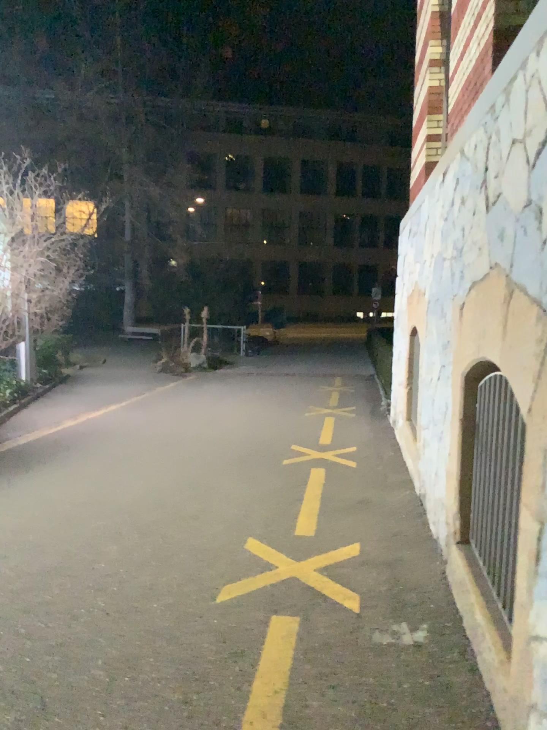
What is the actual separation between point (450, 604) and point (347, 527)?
1205mm

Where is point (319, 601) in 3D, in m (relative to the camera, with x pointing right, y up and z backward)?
(0.26, -1.36, -3.34)

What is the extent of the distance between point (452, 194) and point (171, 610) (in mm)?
2900

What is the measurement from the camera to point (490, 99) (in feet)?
8.20

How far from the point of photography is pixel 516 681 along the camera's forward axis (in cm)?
193

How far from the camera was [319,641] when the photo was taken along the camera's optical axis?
2.94m

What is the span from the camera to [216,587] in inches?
139

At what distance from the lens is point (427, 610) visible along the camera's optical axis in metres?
3.26

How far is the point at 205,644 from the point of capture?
2930 millimetres

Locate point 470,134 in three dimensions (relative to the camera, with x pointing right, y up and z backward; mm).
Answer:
(1065, 1199, -3246)

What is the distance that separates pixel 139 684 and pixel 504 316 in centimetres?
221

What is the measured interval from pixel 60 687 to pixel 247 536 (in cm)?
190

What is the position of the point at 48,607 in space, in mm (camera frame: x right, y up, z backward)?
(-1227, -1371, -3303)

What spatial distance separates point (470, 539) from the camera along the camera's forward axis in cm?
312

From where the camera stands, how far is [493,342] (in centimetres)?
251

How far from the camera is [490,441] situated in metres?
2.73
